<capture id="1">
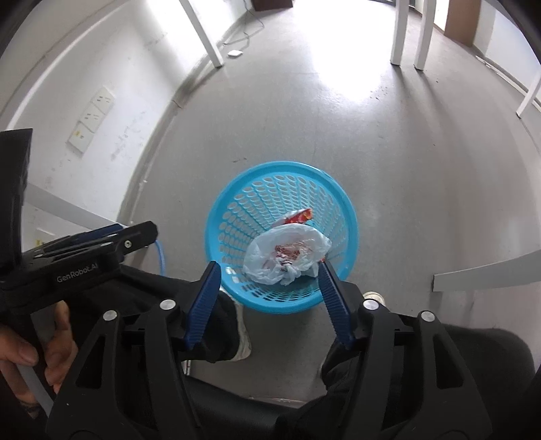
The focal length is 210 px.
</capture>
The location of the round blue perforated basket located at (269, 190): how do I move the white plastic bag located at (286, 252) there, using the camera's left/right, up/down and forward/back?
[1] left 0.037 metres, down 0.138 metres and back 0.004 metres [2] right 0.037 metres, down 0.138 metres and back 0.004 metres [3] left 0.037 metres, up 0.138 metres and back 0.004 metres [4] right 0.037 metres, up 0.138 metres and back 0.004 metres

3

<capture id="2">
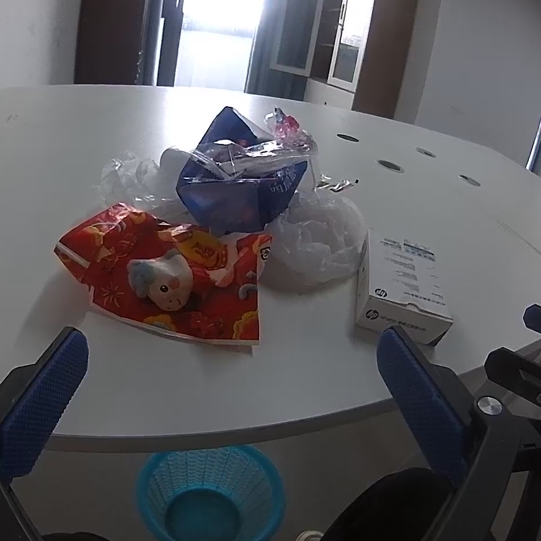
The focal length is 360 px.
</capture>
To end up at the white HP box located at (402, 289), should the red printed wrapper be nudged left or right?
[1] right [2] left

1

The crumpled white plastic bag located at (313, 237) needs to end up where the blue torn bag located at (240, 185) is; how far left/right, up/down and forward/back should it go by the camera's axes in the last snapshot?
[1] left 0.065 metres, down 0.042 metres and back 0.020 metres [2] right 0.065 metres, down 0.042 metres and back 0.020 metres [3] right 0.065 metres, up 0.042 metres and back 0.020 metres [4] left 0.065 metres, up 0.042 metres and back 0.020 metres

4

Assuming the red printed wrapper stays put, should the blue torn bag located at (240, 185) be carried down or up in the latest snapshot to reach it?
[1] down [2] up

1

